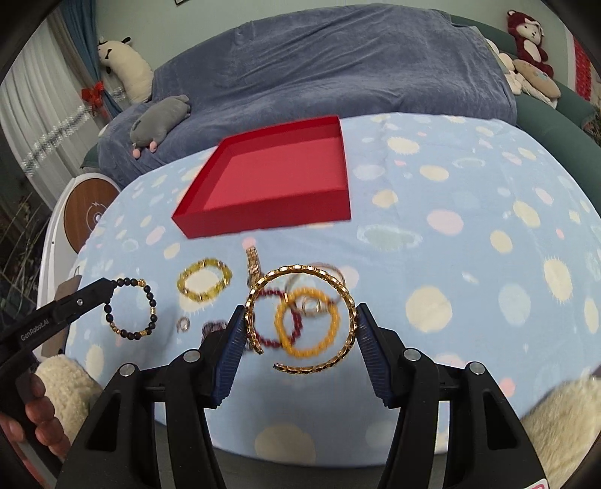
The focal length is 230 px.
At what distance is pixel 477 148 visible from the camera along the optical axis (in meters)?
0.316

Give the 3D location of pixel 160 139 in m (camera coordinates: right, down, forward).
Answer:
(-0.738, -0.592, 0.946)

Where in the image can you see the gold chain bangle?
(338, 284)

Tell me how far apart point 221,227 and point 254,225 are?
0.155ft

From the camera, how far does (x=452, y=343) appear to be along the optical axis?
160 millimetres

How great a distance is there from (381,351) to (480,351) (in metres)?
0.150

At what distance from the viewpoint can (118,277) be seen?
12.58 inches

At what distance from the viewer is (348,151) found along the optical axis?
1.228ft

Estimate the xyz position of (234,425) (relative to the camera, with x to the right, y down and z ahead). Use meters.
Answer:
(-0.060, 0.151, 0.158)

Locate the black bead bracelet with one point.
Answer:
[132,309]

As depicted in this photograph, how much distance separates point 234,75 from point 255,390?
4.899 feet

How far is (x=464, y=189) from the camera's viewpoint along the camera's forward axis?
262 millimetres

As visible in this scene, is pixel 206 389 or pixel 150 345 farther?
pixel 150 345

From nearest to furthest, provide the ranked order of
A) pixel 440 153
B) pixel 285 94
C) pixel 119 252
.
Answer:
pixel 440 153 → pixel 119 252 → pixel 285 94

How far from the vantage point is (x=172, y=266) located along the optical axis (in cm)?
29.9

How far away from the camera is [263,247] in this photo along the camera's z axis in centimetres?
27.8

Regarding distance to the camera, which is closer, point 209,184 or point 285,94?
point 209,184

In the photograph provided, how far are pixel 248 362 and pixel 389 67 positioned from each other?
1325mm

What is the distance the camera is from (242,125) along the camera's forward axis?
0.858 meters
